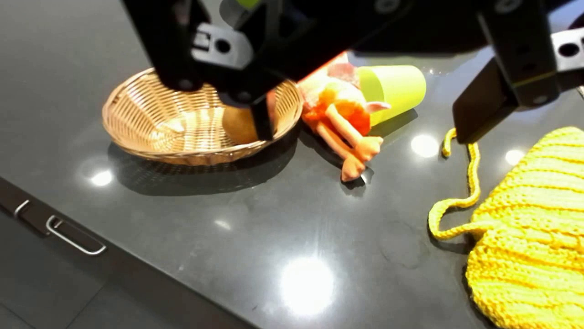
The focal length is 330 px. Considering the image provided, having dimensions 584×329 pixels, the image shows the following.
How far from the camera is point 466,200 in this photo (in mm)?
347

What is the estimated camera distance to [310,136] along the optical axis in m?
0.397

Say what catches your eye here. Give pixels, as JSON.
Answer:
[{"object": "orange plush toy", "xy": [342, 109]}, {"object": "wicker basket", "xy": [182, 123]}, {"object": "yellow cup", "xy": [401, 87]}]
